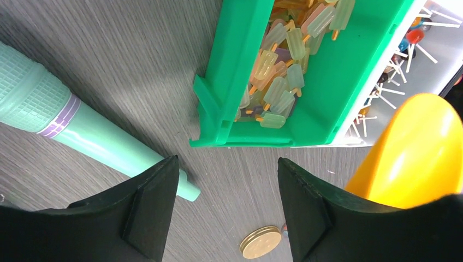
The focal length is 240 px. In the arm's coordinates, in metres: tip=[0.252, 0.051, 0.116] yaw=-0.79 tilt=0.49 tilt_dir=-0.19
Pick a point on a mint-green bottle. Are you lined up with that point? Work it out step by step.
Mint-green bottle: at (42, 110)
Where the gripper would land: (212, 136)
Gap right in the picture ≈ -0.103 m
Gap up in the picture ≈ 0.024 m
Picture right, in the arm's axes = (cos(yaw), sin(yaw)) = (cos(-0.79), sin(-0.79)) = (0.704, -0.710)
Picture up, in the arm's axes = (-sin(yaw), cos(yaw)) = (0.710, 0.704)
Move = gap right * picture right + gap up * picture up = -0.103 * (0.704, -0.710) + 0.024 * (0.710, 0.704) = (-0.055, 0.090) m
New position = tip + move = (0.252, 0.051) + (-0.055, 0.090) = (0.197, 0.141) m
Length of the move = sqrt((-0.055)^2 + 0.090^2) = 0.105 m
Lined up (within 0.02 m)? 0.105 >= 0.02, so no
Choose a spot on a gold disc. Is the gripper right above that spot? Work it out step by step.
Gold disc: at (261, 241)
Where the gripper would land: (212, 136)
Gap right in the picture ≈ 0.108 m
Gap up in the picture ≈ -0.318 m
Picture right, in the arm's axes = (cos(yaw), sin(yaw)) = (cos(-0.79), sin(-0.79)) = (0.704, -0.710)
Picture up, in the arm's axes = (-sin(yaw), cos(yaw)) = (0.710, 0.704)
Move = gap right * picture right + gap up * picture up = 0.108 * (0.704, -0.710) + (-0.318) * (0.710, 0.704) = (-0.150, -0.301) m
New position = tip + move = (0.252, 0.051) + (-0.150, -0.301) = (0.102, -0.250) m
Length of the move = sqrt((-0.150)^2 + (-0.301)^2) = 0.336 m
Lined up (within 0.02 m)? 0.336 >= 0.02, so no
